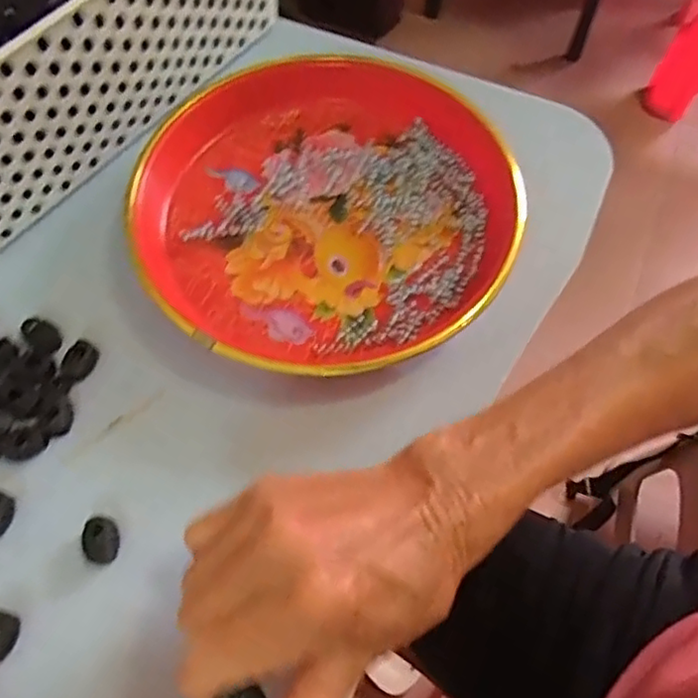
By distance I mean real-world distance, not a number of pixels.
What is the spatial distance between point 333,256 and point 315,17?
1.342 m

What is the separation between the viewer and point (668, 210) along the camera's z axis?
141.3 centimetres

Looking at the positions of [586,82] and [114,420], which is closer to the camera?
[114,420]

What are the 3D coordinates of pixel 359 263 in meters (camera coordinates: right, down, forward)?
(0.006, -0.049, 0.379)

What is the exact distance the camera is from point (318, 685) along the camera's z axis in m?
0.234

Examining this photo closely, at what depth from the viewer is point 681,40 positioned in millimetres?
1364

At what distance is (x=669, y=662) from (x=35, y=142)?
455 mm

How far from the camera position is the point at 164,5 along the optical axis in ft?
1.202

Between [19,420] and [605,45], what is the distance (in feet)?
5.208

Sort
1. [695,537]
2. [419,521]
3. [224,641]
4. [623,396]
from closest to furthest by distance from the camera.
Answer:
[224,641], [419,521], [623,396], [695,537]

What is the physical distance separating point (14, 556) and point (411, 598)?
0.192 meters

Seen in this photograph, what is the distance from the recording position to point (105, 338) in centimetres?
36.0

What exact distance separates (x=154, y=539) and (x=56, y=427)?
0.078 m

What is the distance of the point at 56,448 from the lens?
0.329m

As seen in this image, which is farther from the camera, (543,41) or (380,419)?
(543,41)

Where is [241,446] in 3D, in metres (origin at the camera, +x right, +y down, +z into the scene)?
(-0.056, 0.050, 0.339)

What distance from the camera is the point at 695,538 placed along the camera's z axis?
2.624 feet

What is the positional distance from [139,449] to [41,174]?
0.549ft

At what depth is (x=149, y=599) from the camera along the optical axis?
0.981 ft

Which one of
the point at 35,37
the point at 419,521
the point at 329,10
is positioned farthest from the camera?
the point at 329,10

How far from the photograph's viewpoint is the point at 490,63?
157.6cm

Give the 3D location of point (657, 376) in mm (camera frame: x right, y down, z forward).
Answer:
(134, 12, 285)
